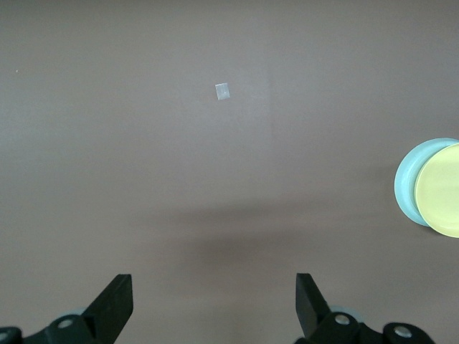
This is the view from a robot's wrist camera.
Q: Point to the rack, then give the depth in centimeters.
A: I can't see the rack here.
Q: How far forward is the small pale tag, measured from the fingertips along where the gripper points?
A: About 40.2 centimetres.
